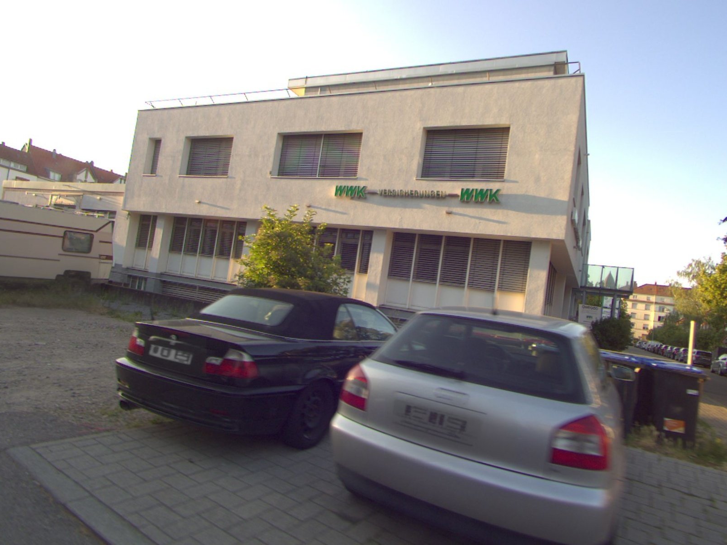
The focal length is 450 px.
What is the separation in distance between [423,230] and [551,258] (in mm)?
5157

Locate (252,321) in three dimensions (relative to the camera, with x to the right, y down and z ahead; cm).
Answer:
(-102, 44, 421)

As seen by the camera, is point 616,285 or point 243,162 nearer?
point 243,162

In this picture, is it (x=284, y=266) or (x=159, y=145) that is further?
(x=159, y=145)

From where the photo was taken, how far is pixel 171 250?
21.7 metres

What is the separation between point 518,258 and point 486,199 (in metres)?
2.06

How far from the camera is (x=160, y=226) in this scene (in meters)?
21.5

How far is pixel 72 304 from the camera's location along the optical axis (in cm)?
1272

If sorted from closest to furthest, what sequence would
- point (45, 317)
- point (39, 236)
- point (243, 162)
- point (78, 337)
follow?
1. point (78, 337)
2. point (45, 317)
3. point (39, 236)
4. point (243, 162)

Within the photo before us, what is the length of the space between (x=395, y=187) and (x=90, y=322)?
971 centimetres

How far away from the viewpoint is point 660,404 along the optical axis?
5.69 meters

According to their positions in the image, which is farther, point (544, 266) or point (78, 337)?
point (544, 266)

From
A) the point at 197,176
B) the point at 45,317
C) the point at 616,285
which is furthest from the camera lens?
the point at 616,285

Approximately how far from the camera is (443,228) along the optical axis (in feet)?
47.6

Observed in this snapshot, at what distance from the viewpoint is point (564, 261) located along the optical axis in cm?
1644

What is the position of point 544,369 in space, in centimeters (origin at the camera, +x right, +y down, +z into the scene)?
(141, 73, 340)

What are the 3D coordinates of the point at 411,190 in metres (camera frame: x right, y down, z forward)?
(1.66, -2.67, 15.21)

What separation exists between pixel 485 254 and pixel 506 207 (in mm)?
1700

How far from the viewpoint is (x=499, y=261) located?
1430cm

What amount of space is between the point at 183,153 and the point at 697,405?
2078cm

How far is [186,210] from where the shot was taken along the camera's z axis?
2022 centimetres

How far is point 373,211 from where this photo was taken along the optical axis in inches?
622

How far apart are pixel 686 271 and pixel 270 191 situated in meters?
68.3
